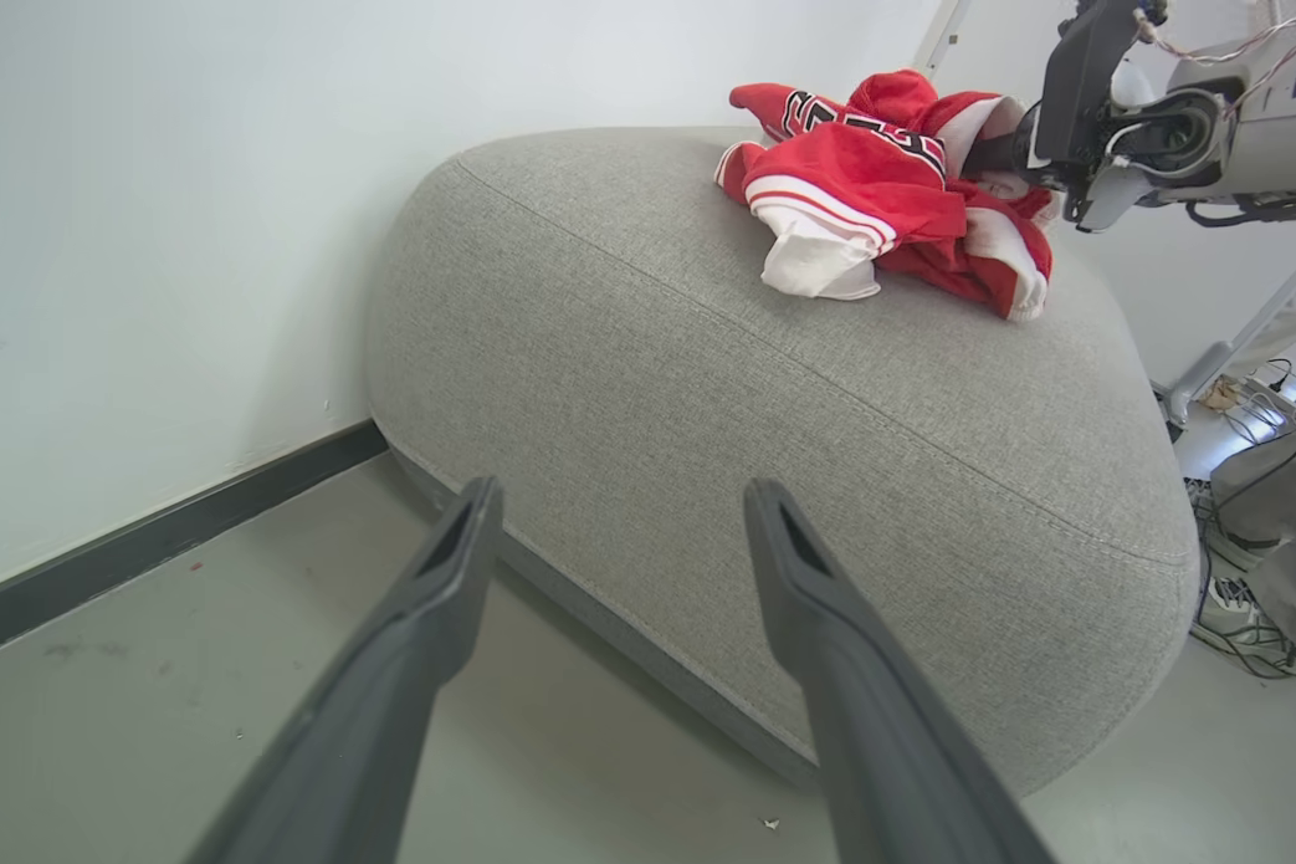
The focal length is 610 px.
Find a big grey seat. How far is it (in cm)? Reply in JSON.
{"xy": [696, 374], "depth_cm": 32.8}
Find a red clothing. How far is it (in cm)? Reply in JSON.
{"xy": [882, 188], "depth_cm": 32.1}
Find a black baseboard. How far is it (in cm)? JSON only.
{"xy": [98, 567], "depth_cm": 40.8}
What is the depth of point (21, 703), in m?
0.356
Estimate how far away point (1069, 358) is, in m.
0.379
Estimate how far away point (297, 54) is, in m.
0.329
